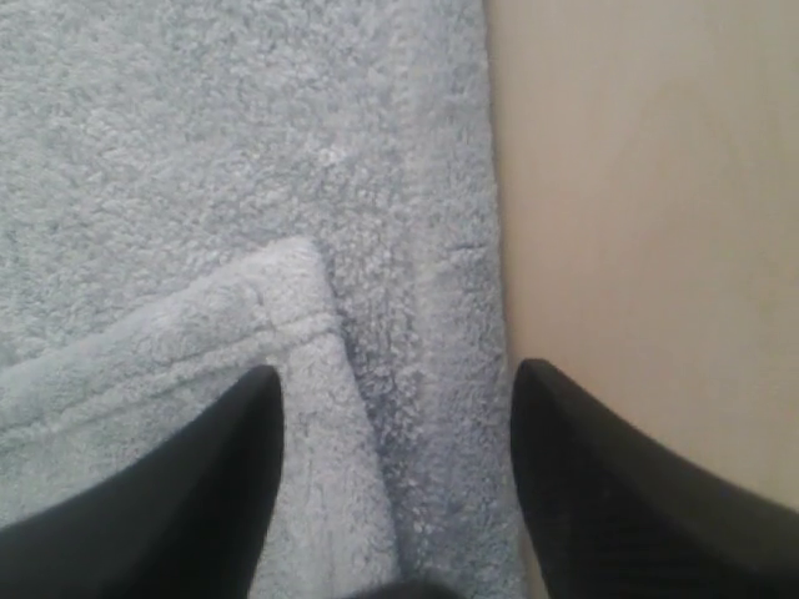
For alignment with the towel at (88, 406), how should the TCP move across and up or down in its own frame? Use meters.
Shift 0.085 m to the left and 0.020 m down.
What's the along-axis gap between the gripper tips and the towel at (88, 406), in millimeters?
Roughly 43 mm.
